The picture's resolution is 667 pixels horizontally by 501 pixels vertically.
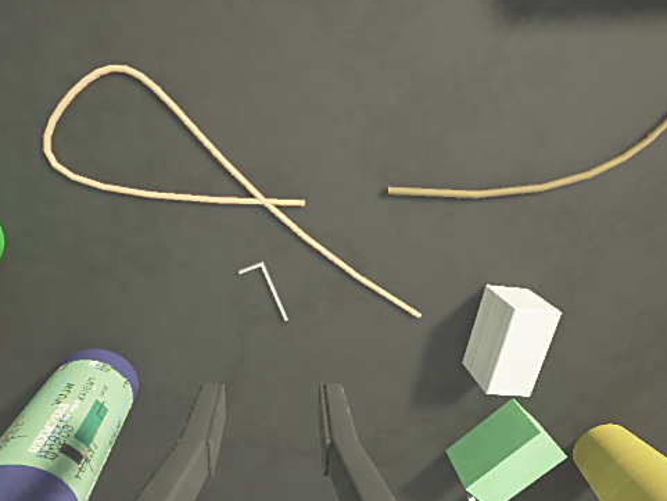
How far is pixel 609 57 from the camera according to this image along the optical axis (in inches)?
11.19

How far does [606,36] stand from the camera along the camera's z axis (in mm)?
279

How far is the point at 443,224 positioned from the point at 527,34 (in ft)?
0.457

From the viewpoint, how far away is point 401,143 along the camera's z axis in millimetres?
281

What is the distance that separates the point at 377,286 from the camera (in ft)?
1.043

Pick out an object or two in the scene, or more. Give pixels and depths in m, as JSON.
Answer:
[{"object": "hex key", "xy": [269, 283], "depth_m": 0.299}, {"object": "bottle", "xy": [38, 472], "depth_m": 0.200}, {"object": "block", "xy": [509, 340], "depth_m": 0.305}]

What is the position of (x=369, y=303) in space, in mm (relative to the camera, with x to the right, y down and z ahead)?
(27, 42, 322)

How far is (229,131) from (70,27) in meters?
0.113

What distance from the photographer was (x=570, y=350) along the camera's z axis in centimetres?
37.2

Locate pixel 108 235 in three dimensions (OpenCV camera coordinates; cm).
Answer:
(-16.5, -1.1, 26.8)

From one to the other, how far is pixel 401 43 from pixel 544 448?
0.345 m

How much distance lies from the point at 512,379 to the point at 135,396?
0.302 metres

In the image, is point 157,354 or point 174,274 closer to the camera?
point 174,274

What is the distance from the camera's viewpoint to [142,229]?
271mm

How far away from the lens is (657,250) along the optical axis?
0.348 metres

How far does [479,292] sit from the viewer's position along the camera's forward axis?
33.5 cm
